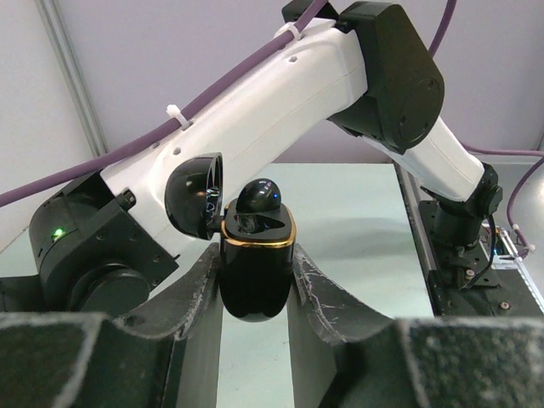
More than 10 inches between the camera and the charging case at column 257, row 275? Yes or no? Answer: no
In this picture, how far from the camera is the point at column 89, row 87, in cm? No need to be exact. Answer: around 84 centimeters
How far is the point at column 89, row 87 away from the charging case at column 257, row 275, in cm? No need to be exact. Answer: around 90 centimeters
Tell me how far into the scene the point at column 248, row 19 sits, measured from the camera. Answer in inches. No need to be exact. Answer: around 28 inches
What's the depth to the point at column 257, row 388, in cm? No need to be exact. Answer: around 40 centimeters
